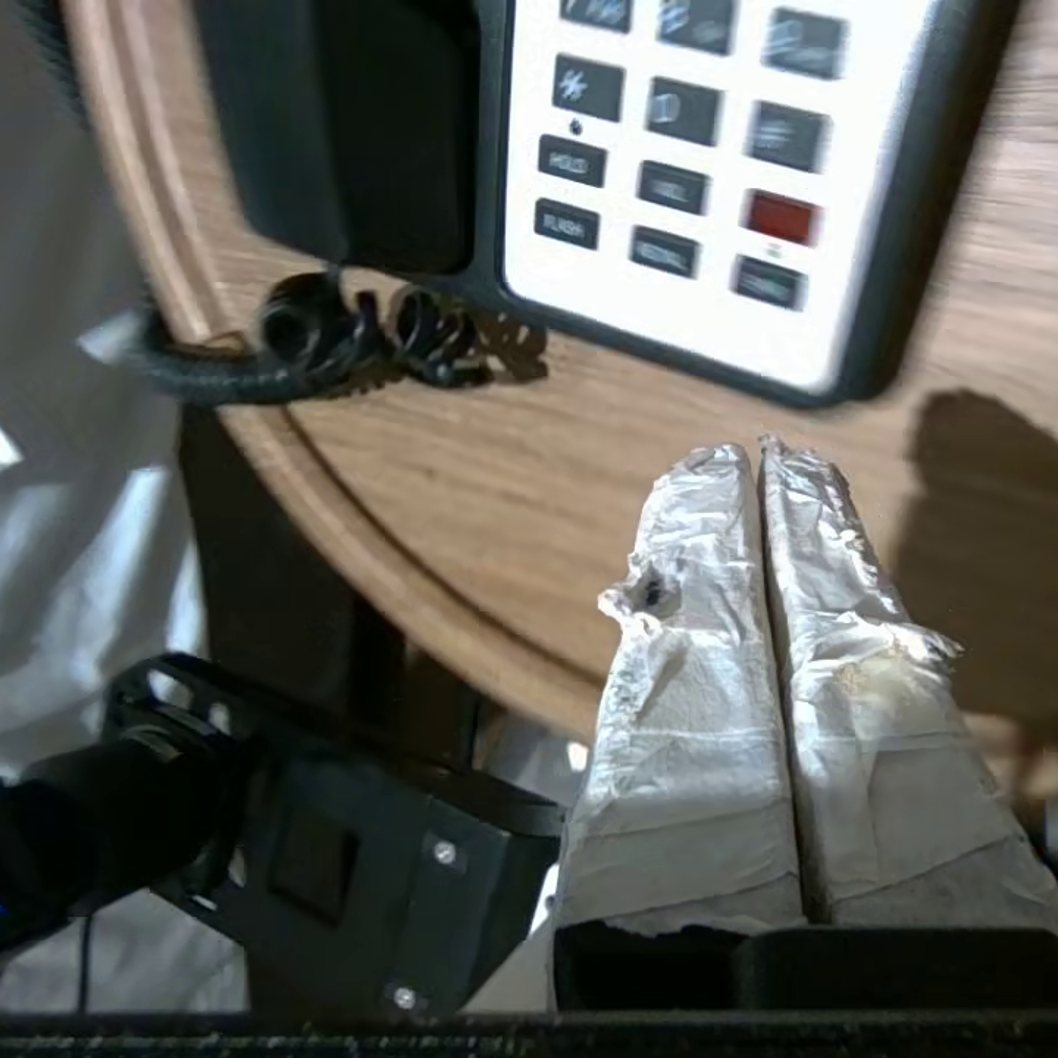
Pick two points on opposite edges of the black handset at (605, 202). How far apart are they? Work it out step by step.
Actual size ≈ 13.3 cm
Edges: (243, 202), (952, 202)
Apparent size = 952 - 243 = 709 px
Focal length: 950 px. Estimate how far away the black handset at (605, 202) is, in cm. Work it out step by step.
Depth = focal length · actual size / apparent size = 950 · 13.3 / 709 = 17.8 cm
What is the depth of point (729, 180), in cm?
16.5
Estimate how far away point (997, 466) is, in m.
0.19
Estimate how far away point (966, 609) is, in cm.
19.4
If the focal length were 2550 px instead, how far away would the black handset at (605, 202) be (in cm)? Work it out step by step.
Depth = focal length · actual size / apparent size = 2550 · 13.3 / 709 = 47.8 cm
